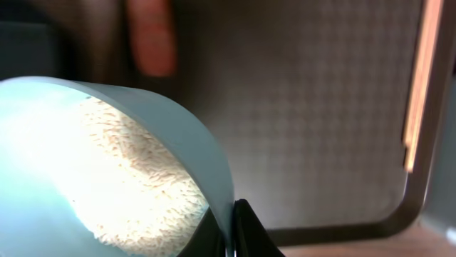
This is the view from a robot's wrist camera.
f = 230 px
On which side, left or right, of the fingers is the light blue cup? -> left
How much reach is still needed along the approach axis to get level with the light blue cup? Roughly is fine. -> approximately 18 mm
